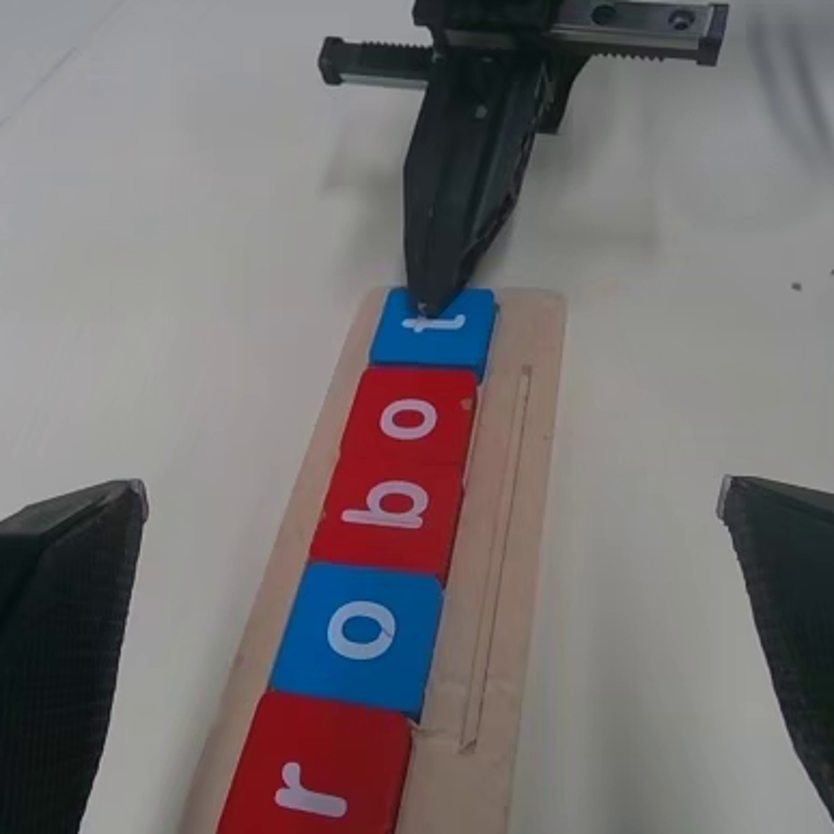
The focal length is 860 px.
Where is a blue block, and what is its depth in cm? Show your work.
Location: (363, 626)
Opposite edges: (289, 620), (433, 649)
Span in the image = sqrt((433 - 289)^2 + (649 - 620)^2) = 147 px
Physical span: about 3.1 cm
Distance = focal length * physical span / span in the image = 860 * 3.1 / 147 = 18.1 cm
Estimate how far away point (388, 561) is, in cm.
18.6
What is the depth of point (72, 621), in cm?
8.1
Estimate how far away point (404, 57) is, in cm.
26.4
